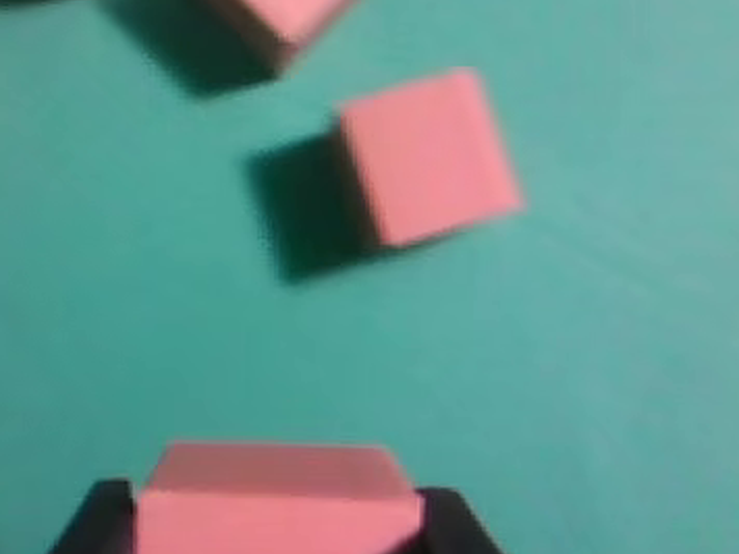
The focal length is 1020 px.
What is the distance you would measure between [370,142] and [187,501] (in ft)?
0.397

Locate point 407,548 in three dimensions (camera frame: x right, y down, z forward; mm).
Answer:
(4, 27, 103)

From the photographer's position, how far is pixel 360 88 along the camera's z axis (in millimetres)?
240

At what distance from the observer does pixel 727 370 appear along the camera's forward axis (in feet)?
0.843

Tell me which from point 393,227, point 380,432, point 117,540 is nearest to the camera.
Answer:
point 117,540

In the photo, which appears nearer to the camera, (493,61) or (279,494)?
(279,494)

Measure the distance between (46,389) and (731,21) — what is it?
188 mm

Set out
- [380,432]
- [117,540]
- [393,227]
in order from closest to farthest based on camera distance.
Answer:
[117,540] < [393,227] < [380,432]

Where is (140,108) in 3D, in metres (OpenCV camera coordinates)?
(-0.053, -0.039, 0.231)

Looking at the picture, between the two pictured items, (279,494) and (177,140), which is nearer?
(279,494)

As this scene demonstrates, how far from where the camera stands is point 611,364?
0.253m

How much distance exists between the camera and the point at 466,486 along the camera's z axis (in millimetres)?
245

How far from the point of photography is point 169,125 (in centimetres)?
23.2

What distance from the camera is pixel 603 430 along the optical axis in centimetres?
25.2

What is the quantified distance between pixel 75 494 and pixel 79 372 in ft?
0.089

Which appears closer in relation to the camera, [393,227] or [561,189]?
[393,227]

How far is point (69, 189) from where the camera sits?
0.227 meters

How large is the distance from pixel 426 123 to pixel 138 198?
68 mm

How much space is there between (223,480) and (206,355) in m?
0.122

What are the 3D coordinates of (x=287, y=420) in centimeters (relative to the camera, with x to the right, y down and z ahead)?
(-1.9, 3.3, 23.2)

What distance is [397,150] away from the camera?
0.690 ft

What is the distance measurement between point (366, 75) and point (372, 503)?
155mm

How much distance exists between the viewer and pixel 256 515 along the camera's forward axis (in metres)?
0.101
